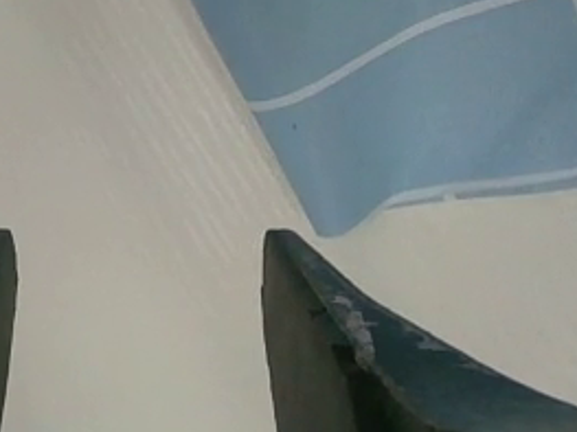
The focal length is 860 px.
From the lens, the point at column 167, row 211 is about 0.260 m away.
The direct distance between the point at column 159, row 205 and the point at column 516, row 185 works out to 0.101 m.
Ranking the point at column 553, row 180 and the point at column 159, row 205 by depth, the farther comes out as the point at column 159, row 205.
